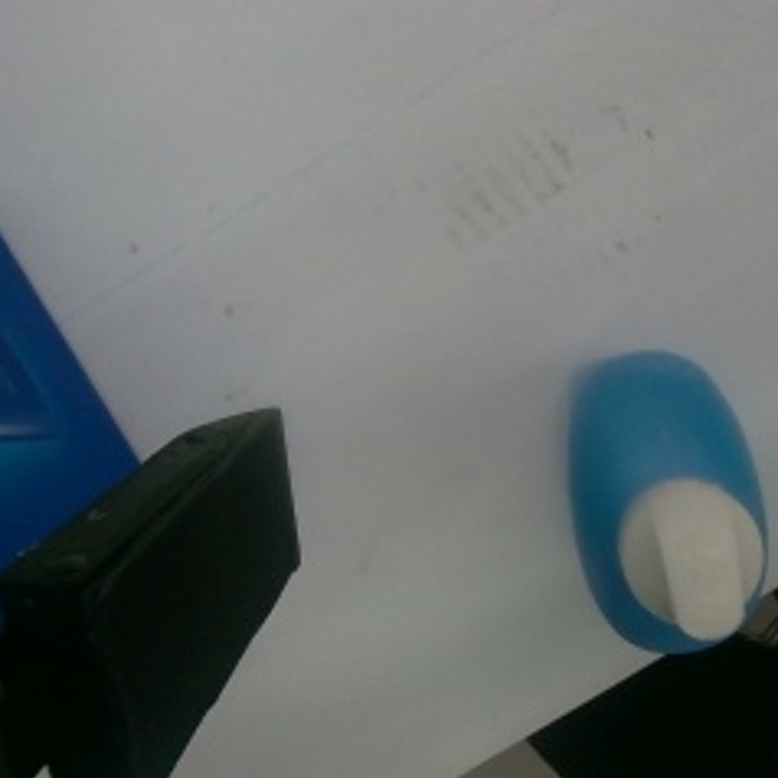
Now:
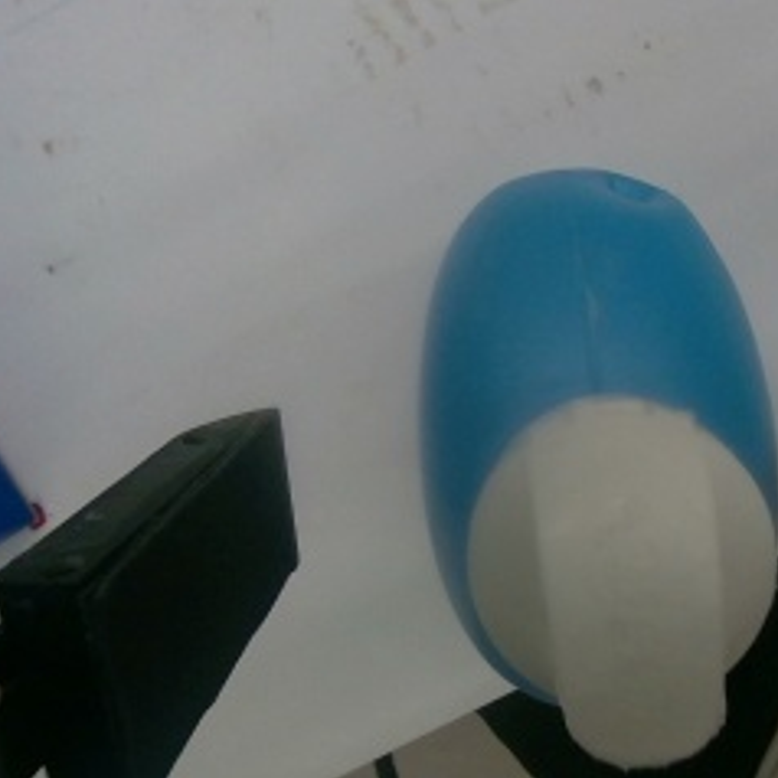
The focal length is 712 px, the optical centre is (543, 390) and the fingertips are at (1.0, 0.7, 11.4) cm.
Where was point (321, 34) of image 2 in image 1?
[426, 221]
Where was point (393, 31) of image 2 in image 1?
[476, 217]
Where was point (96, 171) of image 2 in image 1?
[262, 325]
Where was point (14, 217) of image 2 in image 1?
[202, 361]
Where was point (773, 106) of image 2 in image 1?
[751, 248]
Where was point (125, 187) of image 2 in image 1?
[284, 335]
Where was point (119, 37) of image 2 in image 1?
[280, 231]
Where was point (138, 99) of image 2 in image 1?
[293, 273]
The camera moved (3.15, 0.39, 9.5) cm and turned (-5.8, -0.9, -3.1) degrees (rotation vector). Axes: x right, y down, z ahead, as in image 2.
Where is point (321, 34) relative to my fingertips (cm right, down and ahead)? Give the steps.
Same point in image 1: (426, 221)
Lens distortion: small
Without the rotation = (426, 221) rotated by (5.8, 0.9, 3.1) degrees = (446, 137)
Disparity in x = 446 - 321 = 125 px
Pixels from centre = 446 - 543 = -97 px
Depth = (focal length * move right - pixels from centre * move ahead) / disparity = (712 * 3.15 - (-97) * 9.5) / 125 = (2242.8 - (-921.5)) / 125 = 3164.3 / 125 = 25.3 cm
Right of the camera ~ -7.9 cm
Down from the camera ~ -12.8 cm
From the fingertips = (right, down, depth) - fingertips = (-7.9, -12.8, 25.3) - (1.0, 0.7, 11.4) = (-8.9, -13.5, 13.9) cm
If I closed now, would that point be between the fingertips? no
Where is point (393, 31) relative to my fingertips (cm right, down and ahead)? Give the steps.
Same point in image 1: (476, 217)
Lens distortion: small
Without the rotation = (476, 217) rotated by (5.8, 0.9, 3.1) degrees = (497, 136)
Disparity in y = 136 - 31 = 105 px
Pixels from centre = 136 - 390 = -254 px
Depth = (focal length * move down - pixels from centre * move ahead) / disparity = (712 * 0.39 - (-254) * 9.5) / 105 = (277.68 - (-2413)) / 105 = 2690.68 / 105 = 25.6 cm
Right of the camera = (x - centre x) * depth / focal length = (393 - 543) * 25.6 / 712 = -5.4 cm
Down from the camera = (y - centre y) * depth / focal length = (31 - 390) * 25.6 / 712 = -12.9 cm
From the fingertips = (right, down, depth) - fingertips = (-5.4, -12.9, 25.6) - (1.0, 0.7, 11.4) = (-6.4, -13.6, 14.2) cm
If I closed now, would that point be between the fingertips? no
